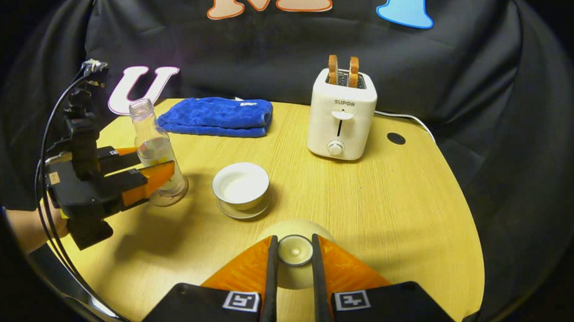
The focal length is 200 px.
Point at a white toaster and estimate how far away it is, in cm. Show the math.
Position in the image: (343, 103)
Edge pixels: (310, 102), (374, 112)
Apparent size = √((374 − 310)² + (112 − 102)²) = 65 px
Real size ≈ 12.4 cm
Distance = focal length × real size ÷ apparent size = 200 × 12.4 ÷ 65 = 38.2 cm
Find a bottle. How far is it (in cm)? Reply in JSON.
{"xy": [153, 144], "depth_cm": 25.9}
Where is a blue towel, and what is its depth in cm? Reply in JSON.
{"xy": [207, 115], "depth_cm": 53.0}
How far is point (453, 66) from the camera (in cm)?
40.0
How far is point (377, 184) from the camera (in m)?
0.39
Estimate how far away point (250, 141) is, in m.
0.49
